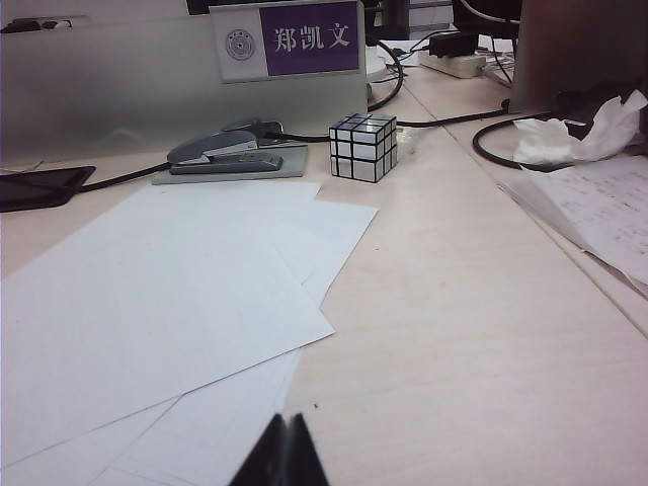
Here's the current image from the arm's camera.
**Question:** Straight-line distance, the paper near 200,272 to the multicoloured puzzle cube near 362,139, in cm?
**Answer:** My estimate is 21.8 centimeters.

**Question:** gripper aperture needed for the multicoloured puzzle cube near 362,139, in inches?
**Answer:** Best guess: 2.9 inches.

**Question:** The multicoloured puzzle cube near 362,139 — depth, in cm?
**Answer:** Maybe 48.2 centimeters.

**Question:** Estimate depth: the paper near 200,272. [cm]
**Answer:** The camera is 38.4 centimeters from the paper near 200,272.

